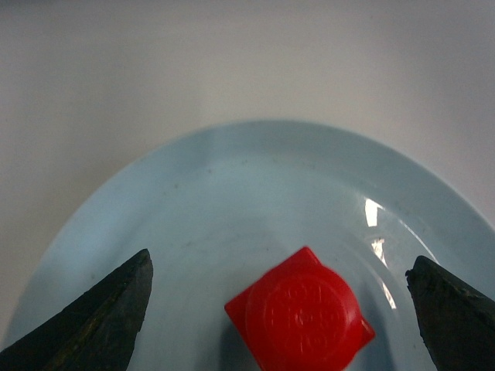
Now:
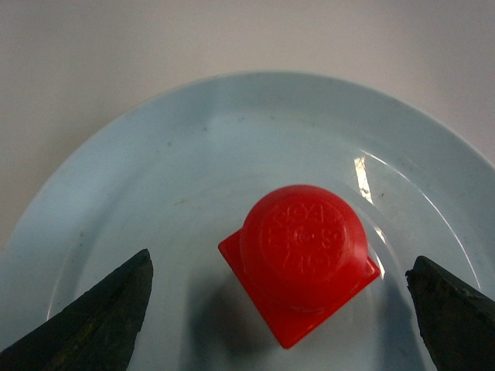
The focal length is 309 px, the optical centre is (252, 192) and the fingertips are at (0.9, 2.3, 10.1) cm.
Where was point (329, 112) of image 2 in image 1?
[330, 157]
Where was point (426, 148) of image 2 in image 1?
[422, 195]
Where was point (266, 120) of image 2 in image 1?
[268, 162]
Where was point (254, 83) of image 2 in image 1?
[256, 129]
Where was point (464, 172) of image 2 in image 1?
[457, 221]
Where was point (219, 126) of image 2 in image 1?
[223, 168]
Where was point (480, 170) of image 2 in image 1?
[473, 219]
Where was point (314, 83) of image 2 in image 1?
[314, 130]
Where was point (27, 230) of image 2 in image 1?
[43, 277]
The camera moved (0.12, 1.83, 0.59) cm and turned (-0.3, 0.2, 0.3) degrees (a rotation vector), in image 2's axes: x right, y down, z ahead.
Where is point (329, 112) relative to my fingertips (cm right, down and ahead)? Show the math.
Match in image 1: (330, 157)
Lens distortion: small
Corrected for the turn = (330, 157) rotated by (0.3, -0.2, -0.3) degrees = (329, 155)
Disparity in y = 155 − 112 = 43 px
Pixels from centre = 155 − 192 = -37 px
Depth = (focal length × move down − pixels from centre × move ahead) ÷ disparity = (309 × 1.83 − (-37) × 0.59) ÷ 43 = (565.47 − (-21.83)) ÷ 43 = 587.3 ÷ 43 = 13.7 cm
Right of the camera = (x − centre x) × depth ÷ focal length = (329 − 252) × 13.7 ÷ 309 = 3.4 cm
Down from the camera = (y − centre y) × depth ÷ focal length = (112 − 192) × 13.7 ÷ 309 = -3.5 cm
From the fingertips = (right, down, depth) − fingertips = (3.4, -3.5, 13.7) − (0.9, 2.3, 10.1) = (2.5, -5.8, 3.6) cm
Between the fingers? no
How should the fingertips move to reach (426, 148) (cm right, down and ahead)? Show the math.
Match in image 1: (422, 195)
Lens distortion: small
Corrected for the turn = (422, 195) rotated by (0.3, -0.2, -0.3) degrees = (421, 192)
Disparity in y = 192 − 148 = 44 px
Pixels from centre = 192 − 192 = 0 px
Depth = (focal length × move down − pixels from centre × move ahead) ÷ disparity = (309 × 1.83 − 0 × 0.59) ÷ 44 = (565.47 − 0) ÷ 44 = 565.47 ÷ 44 = 12.9 cm
Right of the camera = (x − centre x) × depth ÷ focal length = (426 − 252) × 12.9 ÷ 309 = 7.3 cm
Down from the camera = (y − centre y) × depth ÷ focal length = (148 − 192) × 12.9 ÷ 309 = -1.8 cm
From the fingertips = (right, down, depth) − fingertips = (7.3, -1.8, 12.9) − (0.9, 2.3, 10.1) = (6.4, -4.1, 2.8) cm
Between the fingers? no
